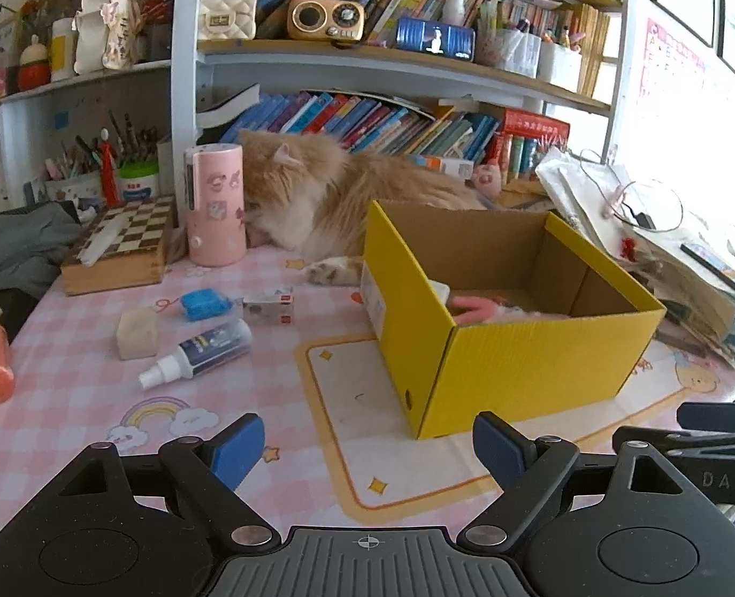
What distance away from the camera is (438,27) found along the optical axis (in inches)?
24.28

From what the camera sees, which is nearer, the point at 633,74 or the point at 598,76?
the point at 598,76

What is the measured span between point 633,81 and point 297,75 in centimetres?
115.1

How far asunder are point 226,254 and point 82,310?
21.3 centimetres

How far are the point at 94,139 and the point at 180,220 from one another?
0.386m

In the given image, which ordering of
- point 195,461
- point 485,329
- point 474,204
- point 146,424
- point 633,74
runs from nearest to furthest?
point 195,461
point 485,329
point 146,424
point 474,204
point 633,74

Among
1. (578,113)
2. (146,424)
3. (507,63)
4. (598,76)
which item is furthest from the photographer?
(578,113)

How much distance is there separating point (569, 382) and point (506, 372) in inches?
3.22

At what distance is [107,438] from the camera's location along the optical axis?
25.9 cm

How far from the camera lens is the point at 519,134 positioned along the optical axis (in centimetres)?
84.9

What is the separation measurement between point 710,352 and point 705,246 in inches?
8.57

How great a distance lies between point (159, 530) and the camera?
5.4 centimetres

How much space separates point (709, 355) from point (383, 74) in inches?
33.86

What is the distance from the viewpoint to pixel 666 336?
0.466 m

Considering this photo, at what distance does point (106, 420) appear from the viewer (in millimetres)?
275

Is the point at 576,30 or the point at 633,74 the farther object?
the point at 633,74

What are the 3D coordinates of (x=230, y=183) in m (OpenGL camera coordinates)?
(-0.178, 0.151, -0.486)

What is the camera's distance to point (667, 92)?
1.070 metres

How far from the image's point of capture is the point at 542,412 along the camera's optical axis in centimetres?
32.3

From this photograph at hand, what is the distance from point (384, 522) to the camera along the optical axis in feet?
0.769

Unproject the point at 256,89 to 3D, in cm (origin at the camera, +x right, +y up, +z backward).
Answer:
(-19.2, 36.7, -61.0)

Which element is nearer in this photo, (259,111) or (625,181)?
(259,111)

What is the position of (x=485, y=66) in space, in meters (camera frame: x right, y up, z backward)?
(0.224, 0.450, -0.654)
